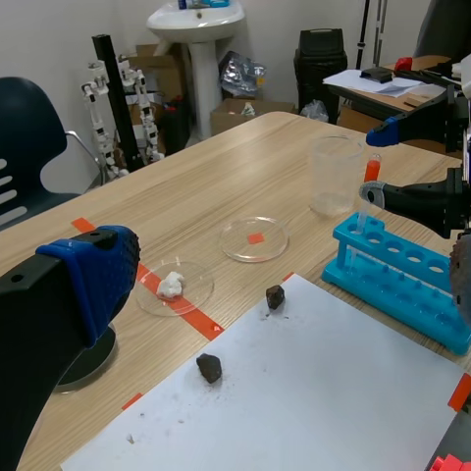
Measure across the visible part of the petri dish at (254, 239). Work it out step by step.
Real span: about 9.1 cm
Edges: (220, 239), (287, 239)
Apparent span = 287 - 220 = 67 px
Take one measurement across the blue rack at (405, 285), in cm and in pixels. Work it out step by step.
Real span: about 7.8 cm
Edges: (387, 313), (424, 247)
Apparent span = sqrt((424 - 387)^2 + (313 - 247)^2) = 76 px
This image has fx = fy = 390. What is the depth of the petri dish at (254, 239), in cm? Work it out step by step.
Distance from the camera = focal length * real span / apparent span = 390 * 9.1 / 67 = 53.0 cm
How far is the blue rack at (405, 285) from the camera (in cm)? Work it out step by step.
Distance from the camera = focal length * real span / apparent span = 390 * 7.8 / 76 = 40.0 cm
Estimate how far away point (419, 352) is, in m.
0.367
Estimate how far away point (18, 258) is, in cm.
50.7
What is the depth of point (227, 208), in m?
0.580
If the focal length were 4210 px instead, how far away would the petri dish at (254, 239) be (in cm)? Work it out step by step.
Distance from the camera = focal length * real span / apparent span = 4210 * 9.1 / 67 = 571.8 cm
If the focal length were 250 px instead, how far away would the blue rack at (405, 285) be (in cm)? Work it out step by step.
Distance from the camera = focal length * real span / apparent span = 250 * 7.8 / 76 = 25.7 cm
